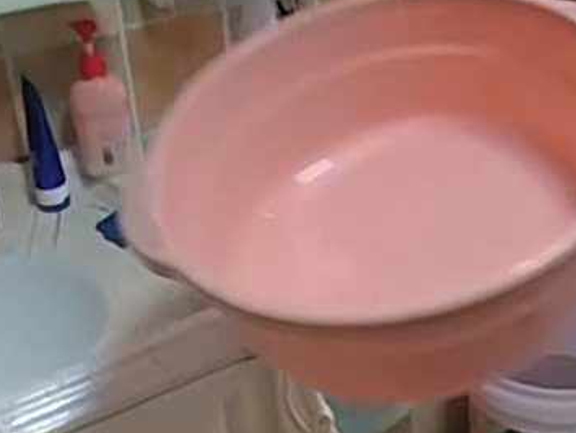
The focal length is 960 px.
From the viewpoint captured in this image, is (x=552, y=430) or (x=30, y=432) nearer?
(x=30, y=432)

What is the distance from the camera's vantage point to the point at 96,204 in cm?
119.4

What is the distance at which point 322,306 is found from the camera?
816 millimetres

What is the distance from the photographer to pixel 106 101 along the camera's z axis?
1171 millimetres

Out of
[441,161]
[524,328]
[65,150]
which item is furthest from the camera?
[65,150]

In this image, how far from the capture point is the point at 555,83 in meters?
0.71

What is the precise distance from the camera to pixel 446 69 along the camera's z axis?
2.496 ft

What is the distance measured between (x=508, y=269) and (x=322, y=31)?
9.51 inches

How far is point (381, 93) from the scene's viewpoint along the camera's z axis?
0.80 metres

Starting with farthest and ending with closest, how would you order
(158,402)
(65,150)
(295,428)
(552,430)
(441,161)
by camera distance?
1. (552,430)
2. (65,150)
3. (295,428)
4. (158,402)
5. (441,161)

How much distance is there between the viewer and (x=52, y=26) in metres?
1.12

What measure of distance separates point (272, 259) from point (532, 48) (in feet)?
0.89

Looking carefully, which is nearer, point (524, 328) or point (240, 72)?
point (524, 328)

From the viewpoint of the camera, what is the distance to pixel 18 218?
1183 millimetres

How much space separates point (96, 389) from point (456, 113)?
386 mm

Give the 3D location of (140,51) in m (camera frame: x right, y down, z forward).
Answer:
(-0.197, -0.221, 1.287)

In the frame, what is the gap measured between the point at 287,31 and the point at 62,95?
1.641 ft

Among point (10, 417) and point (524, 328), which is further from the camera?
point (10, 417)

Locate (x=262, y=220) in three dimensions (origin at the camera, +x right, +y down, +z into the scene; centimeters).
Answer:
(-2.1, 0.3, 79.0)

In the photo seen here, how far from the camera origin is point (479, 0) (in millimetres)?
717

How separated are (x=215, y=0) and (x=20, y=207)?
346 millimetres

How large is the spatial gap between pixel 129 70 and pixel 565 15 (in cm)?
77.1

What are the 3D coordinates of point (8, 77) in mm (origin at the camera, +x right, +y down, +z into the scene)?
(-333, -166, 1152)
